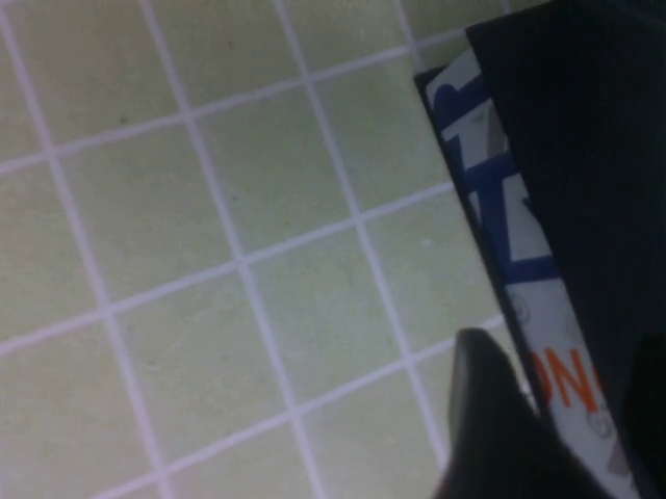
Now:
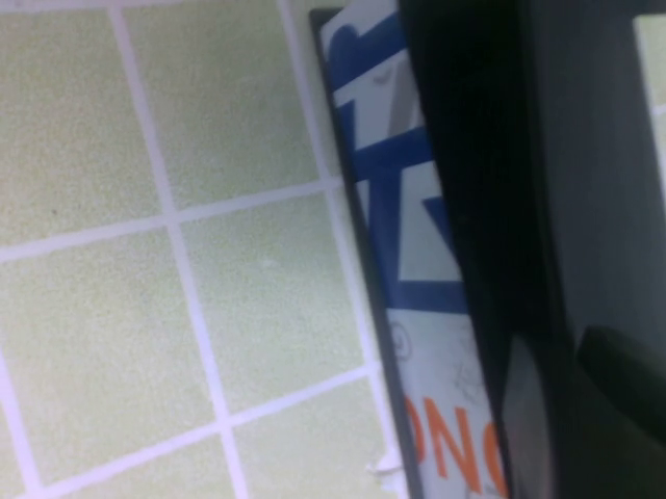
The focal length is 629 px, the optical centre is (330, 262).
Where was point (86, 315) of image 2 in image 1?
[313, 289]
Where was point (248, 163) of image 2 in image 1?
[404, 176]
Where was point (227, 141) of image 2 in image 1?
[388, 163]
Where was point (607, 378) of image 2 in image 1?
on the gripper
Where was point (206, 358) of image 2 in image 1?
[391, 314]
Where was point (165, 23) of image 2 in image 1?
[341, 88]
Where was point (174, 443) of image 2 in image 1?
[377, 373]
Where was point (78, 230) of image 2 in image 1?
[302, 234]
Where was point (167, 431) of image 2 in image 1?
[371, 365]
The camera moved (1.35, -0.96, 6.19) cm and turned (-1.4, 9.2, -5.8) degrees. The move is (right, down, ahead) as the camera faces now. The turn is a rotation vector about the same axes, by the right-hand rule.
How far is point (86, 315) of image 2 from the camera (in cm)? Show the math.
Match in image 1: (313, 289)
Lens distortion: small
With the camera's turn undone = (313, 289) rotated by (1.4, -9.2, 5.8) degrees = (209, 267)
Disparity in x = 209 - 86 = 123 px
Pixels from centre = 209 - 330 = -121 px
Depth = (focal length * move right - pixels from centre * move ahead) / disparity = (629 * 1.35 - (-121) * 6.19) / 123 = (849.15 - (-748.99)) / 123 = 1598.14 / 123 = 13.0 cm
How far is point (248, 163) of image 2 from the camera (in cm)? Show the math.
Match in image 1: (404, 176)
Lens distortion: small
With the camera's turn undone = (404, 176) rotated by (1.4, -9.2, 5.8) degrees = (312, 164)
Disparity in x = 312 - 248 = 64 px
Pixels from centre = 312 - 330 = -18 px
Depth = (focal length * move right - pixels from centre * move ahead) / disparity = (629 * 1.35 - (-18) * 6.19) / 64 = (849.15 - (-111.42)) / 64 = 960.57 / 64 = 15.0 cm
